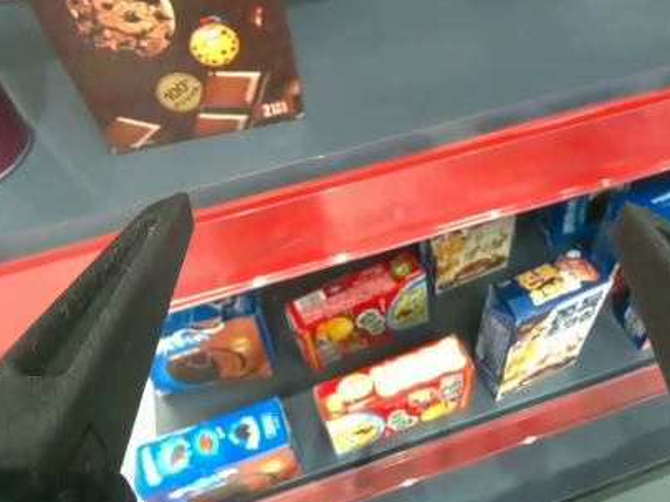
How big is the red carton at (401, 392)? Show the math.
Actual size ~ 16.3 cm
Edge pixels: (325, 422), (473, 366)
Apparent size = sqrt((473 - 325)**2 + (422 - 366)**2) = 158 px
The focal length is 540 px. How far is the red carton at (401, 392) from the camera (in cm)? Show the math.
Distance from the camera = focal length * actual size / apparent size = 540 * 16.3 / 158 = 55.7 cm
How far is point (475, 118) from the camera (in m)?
0.27
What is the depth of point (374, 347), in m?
0.66
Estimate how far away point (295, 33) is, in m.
0.32
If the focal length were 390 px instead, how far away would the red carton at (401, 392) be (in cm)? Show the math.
Distance from the camera = focal length * actual size / apparent size = 390 * 16.3 / 158 = 40.2 cm
